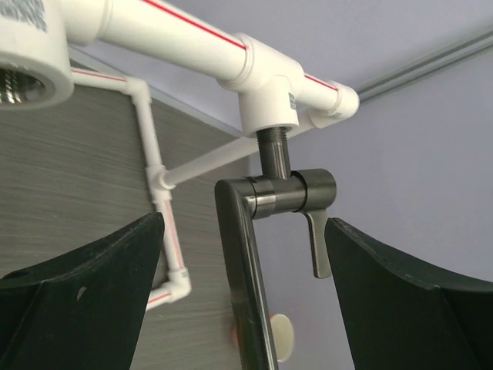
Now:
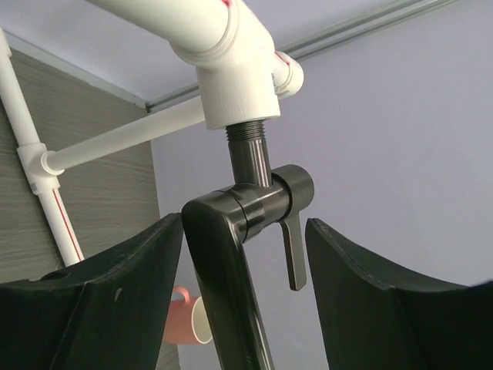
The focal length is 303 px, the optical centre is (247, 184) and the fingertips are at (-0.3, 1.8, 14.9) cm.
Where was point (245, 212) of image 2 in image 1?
[257, 193]
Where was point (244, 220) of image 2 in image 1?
[253, 199]
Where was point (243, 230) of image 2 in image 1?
[251, 206]
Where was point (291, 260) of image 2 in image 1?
[314, 249]
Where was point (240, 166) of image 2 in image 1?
[265, 162]
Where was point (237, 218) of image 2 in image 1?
[248, 196]
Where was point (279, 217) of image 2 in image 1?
[296, 206]
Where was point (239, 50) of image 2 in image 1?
[256, 79]
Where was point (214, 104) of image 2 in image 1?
[245, 116]
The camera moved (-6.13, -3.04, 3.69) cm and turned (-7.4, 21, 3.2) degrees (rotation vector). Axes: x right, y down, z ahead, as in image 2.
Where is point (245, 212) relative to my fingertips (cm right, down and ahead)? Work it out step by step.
In image 1: (257, 193)
Lens distortion: small
Without the rotation = (257, 193) rotated by (7.4, -21, -3.2) degrees = (141, 155)
Parallax in x = 141 - 245 = -104 px
Pixels from centre = 141 - 247 = -106 px
Depth = (focal length × move right - pixels from centre × move ahead) / parallax = (303 × (-6.13) - (-106) × 3.69) / (-104) = (-1857.39 - (-391.14)) / (-104) = -1466.25 / (-104) = 14.1 cm
Right of the camera = (x - centre x) × depth / focal length = (245 - 247) × 14.1 / 303 = -0.1 cm
Down from the camera = (y - centre y) × depth / focal length = (212 - 184) × 14.1 / 303 = 1.3 cm
Offset = (right, down, depth) - fingertips = (-0.1, 1.3, 14.1) - (-0.3, 1.8, 14.9) = (0.2, -0.5, -0.8) cm
Between the fingers? yes
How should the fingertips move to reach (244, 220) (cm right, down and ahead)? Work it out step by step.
In image 1: (253, 199)
Lens distortion: small
Without the rotation = (253, 199) rotated by (7.4, -21, -3.2) degrees = (137, 162)
Parallax in x = 137 - 244 = -107 px
Pixels from centre = 137 - 247 = -110 px
Depth = (focal length × move right - pixels from centre × move ahead) / parallax = (303 × (-6.13) - (-110) × 3.69) / (-107) = (-1857.39 - (-405.9)) / (-107) = -1451.49 / (-107) = 13.6 cm
Right of the camera = (x - centre x) × depth / focal length = (244 - 247) × 13.6 / 303 = -0.1 cm
Down from the camera = (y - centre y) × depth / focal length = (220 - 184) × 13.6 / 303 = 1.6 cm
Offset = (right, down, depth) - fingertips = (-0.1, 1.6, 13.6) - (-0.3, 1.8, 14.9) = (0.2, -0.2, -1.3) cm
Between the fingers? maybe
